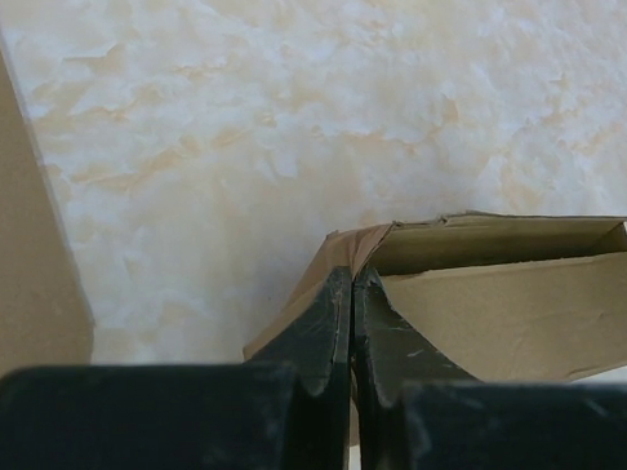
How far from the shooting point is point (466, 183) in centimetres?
32.4

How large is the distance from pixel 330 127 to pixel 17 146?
15.5 cm

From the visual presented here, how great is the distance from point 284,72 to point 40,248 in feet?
0.51

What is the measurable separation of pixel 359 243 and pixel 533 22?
36.8 cm

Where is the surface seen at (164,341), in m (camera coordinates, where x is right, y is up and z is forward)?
(-0.063, -0.045, 0.223)

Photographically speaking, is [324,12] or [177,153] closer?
[177,153]

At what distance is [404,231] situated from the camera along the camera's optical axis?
6.51 inches

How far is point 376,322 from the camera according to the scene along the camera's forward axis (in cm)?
9.9

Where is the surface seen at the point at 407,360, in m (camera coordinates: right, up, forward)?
(0.015, -0.020, 0.080)

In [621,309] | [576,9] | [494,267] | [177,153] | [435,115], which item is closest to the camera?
[494,267]

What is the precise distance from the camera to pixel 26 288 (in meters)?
0.20

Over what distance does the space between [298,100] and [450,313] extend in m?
0.16

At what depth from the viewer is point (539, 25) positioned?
1.361ft

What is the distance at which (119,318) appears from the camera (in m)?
0.22

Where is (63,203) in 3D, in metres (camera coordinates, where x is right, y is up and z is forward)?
(-0.106, 0.014, 0.221)

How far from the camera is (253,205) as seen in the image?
0.26 m

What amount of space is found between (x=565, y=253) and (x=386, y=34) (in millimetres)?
190

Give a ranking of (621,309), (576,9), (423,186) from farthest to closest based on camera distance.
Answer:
(576,9) > (423,186) > (621,309)

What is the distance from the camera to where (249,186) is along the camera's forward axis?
0.26 m

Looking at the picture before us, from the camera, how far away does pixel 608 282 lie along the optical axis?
21.3 centimetres

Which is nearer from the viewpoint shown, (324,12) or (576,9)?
(324,12)

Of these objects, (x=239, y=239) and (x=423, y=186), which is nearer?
(x=239, y=239)

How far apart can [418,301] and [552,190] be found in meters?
0.24
